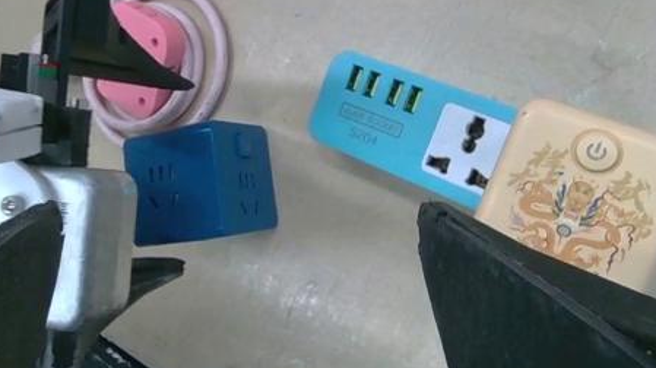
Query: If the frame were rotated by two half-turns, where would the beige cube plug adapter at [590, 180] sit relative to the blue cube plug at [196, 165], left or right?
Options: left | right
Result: right
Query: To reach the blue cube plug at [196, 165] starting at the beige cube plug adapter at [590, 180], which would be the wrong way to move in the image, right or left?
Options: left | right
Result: right
